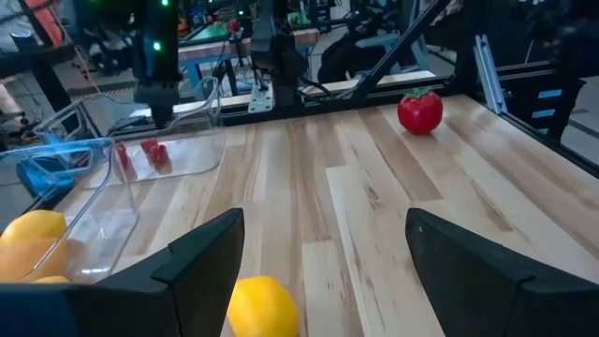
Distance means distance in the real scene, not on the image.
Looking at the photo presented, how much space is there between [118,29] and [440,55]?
1.957 ft

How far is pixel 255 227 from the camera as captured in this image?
35.1 cm

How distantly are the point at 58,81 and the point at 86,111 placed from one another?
2.514 metres

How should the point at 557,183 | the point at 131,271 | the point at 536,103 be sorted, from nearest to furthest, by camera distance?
the point at 131,271, the point at 557,183, the point at 536,103

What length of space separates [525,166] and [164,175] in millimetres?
509

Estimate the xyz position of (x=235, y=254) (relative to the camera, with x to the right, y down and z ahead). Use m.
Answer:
(-0.021, 0.026, 0.094)

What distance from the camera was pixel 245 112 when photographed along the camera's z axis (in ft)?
1.993

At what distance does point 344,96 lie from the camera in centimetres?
59.4

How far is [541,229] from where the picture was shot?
298 mm

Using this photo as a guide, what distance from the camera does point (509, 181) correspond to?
14.33 inches

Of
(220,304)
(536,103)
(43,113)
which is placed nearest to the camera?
(220,304)

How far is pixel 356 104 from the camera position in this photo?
0.596 meters

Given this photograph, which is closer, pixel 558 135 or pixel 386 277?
pixel 386 277

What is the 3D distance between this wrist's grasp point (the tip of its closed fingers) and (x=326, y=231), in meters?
0.228

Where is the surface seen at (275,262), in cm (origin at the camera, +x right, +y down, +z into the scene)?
(-2.6, 9.2, 30.4)

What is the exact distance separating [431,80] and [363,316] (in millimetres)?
534

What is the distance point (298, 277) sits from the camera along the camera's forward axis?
0.286 m

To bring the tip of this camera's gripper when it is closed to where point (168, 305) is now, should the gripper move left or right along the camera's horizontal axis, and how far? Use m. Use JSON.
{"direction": "left", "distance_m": 0.035}

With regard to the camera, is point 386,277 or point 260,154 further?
point 260,154

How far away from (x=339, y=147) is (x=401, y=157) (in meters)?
0.097

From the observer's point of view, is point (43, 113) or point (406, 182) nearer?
point (406, 182)

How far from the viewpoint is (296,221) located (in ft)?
1.150

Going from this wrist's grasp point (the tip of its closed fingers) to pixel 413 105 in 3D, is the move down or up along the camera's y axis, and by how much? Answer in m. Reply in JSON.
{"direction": "up", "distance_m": 0.119}

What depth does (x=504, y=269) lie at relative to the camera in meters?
0.063

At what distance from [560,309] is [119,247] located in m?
0.398

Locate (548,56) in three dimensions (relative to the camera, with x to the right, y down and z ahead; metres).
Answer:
(0.522, -0.242, 0.633)

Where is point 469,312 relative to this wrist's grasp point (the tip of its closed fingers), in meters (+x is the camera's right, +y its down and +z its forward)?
(0.031, 0.016, -0.036)
